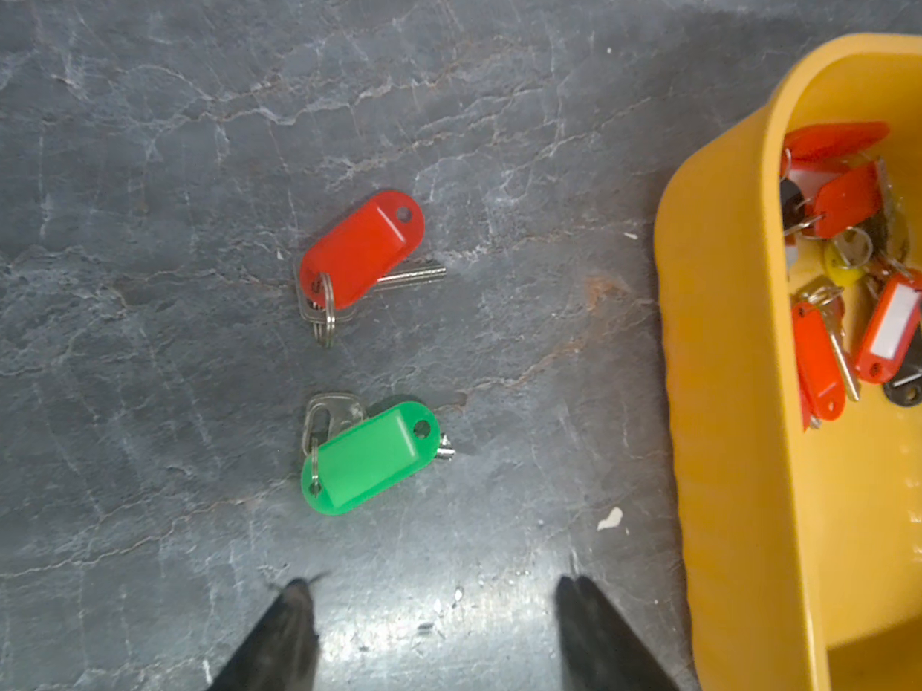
Would the gripper fingertips overshoot the red-tagged key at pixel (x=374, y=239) given a forward move of 210 mm? True or false?

true

State which side of the image the red-tagged key should be moved toward to align with the gripper.

right

Down or up in the picture: which way must the red-tagged key go to end up at the green tag?

down

Quick check: is the green tag to the left of the end effector? True or false?

true

